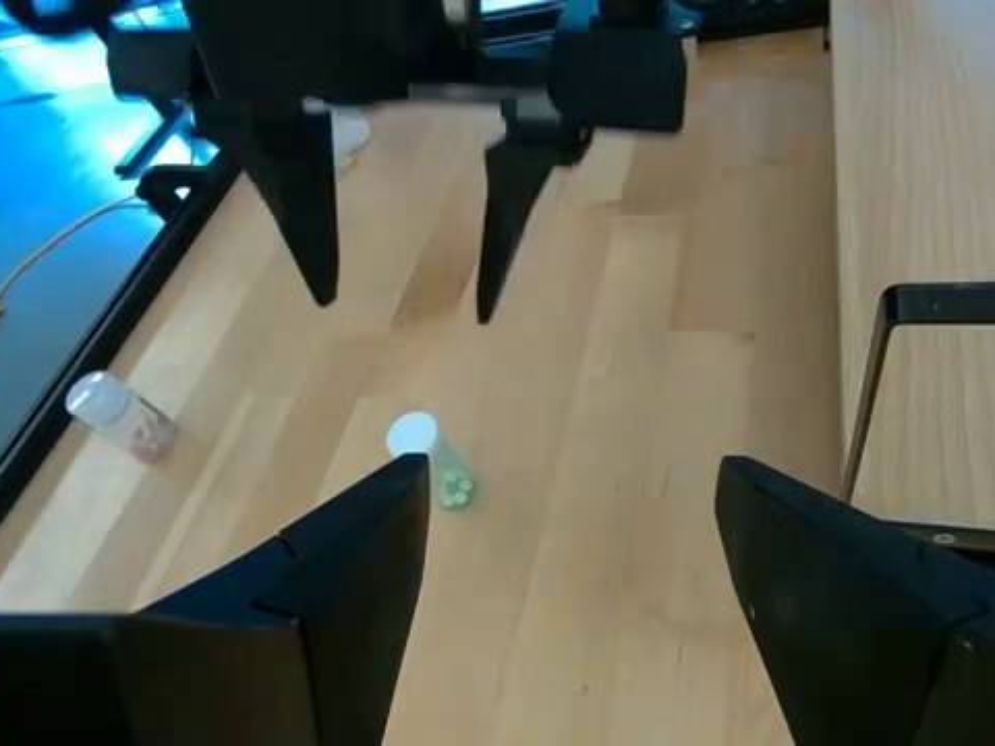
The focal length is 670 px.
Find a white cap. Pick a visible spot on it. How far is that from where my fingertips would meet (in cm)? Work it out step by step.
Where the fingertips would meet: pixel (574, 496), depth ≈ 11.0 cm
White cap: pixel (411, 436), depth ≈ 32.3 cm
Ahead = object depth - fingertip depth = 32.3 - 11.0 = 21.3 cm
Right of the fingertips ≈ -5.8 cm
Down from the fingertips ≈ 0.9 cm
Straight-line distance = sqrt(ahead^2 + right^2 + down^2) = sqrt(21.3^2 + (-5.8)^2 + 0.9^2) = 22.1 cm
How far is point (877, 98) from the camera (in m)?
0.396
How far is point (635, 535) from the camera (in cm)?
32.8
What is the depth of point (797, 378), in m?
0.354
